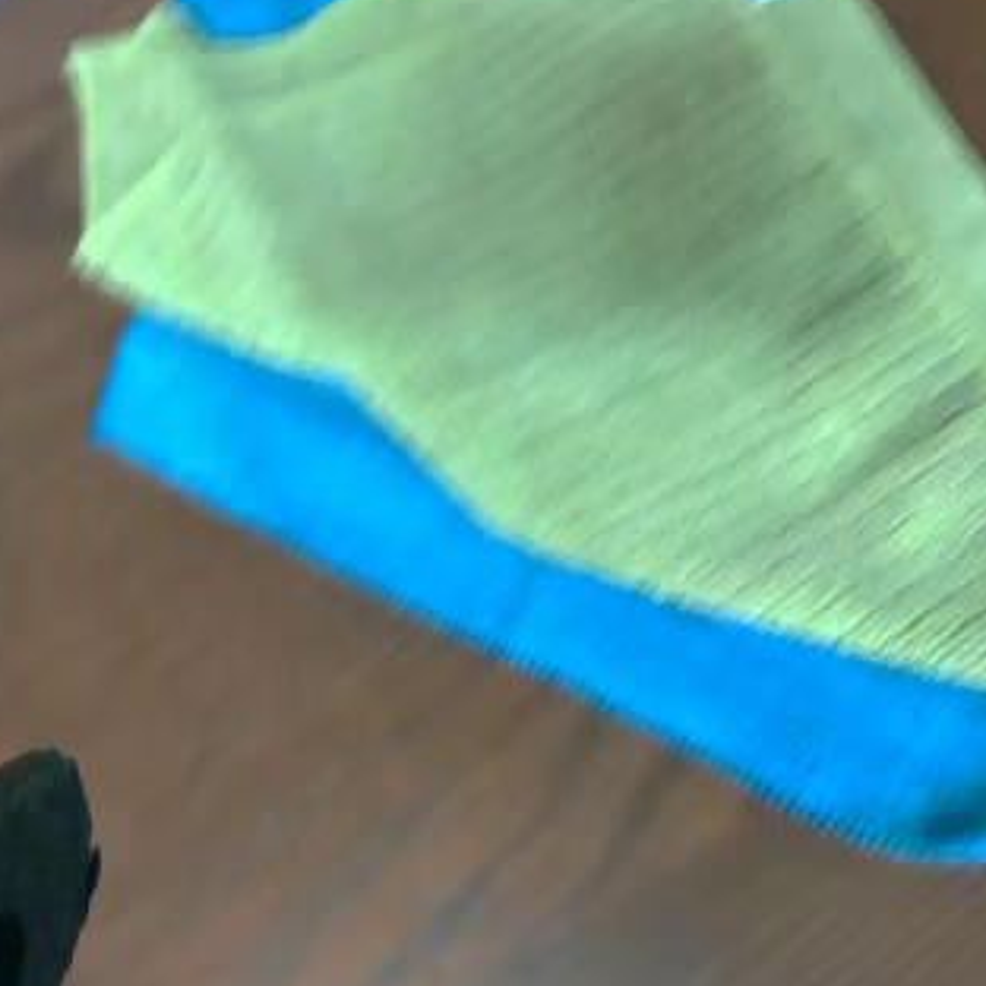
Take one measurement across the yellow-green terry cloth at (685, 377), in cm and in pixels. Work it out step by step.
Physical size: about 17.6 cm
Edges: (572, 561), (893, 43)
Size in the image = sqrt((893 - 572)^2 + (561 - 43)^2) = 609 px
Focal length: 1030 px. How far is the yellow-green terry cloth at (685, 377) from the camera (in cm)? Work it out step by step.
Depth = focal length * physical size / size in the image = 1030 * 17.6 / 609 = 29.8 cm
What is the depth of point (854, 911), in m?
0.252
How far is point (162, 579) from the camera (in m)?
0.289
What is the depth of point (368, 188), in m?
0.287
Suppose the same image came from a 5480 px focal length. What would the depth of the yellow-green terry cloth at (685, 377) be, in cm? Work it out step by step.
Depth = focal length * physical size / size in the image = 5480 * 17.6 / 609 = 158.4 cm
